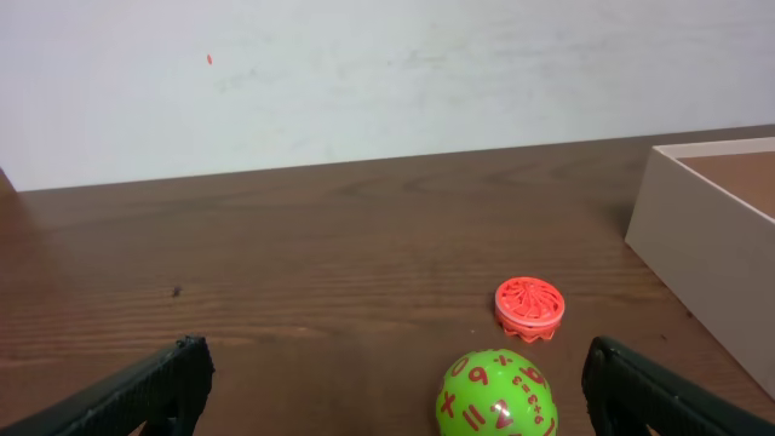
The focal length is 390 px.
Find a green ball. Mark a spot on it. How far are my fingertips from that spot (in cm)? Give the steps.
Where the fingertips would meet: at (386, 358), depth ≈ 9.5 cm
Green ball: at (493, 401), depth ≈ 19.7 cm
Forward = object depth - fingertip depth = 19.7 - 9.5 = 10.2 cm
Right of the fingertips ≈ 5.2 cm
Down from the fingertips ≈ 5.8 cm
Straight-line distance = √(forward² + right² + down²) = √(10.2² + 5.2² + 5.8²) = 12.8 cm
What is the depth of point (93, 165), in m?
0.588
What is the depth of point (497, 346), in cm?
29.8
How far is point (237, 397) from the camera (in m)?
0.278
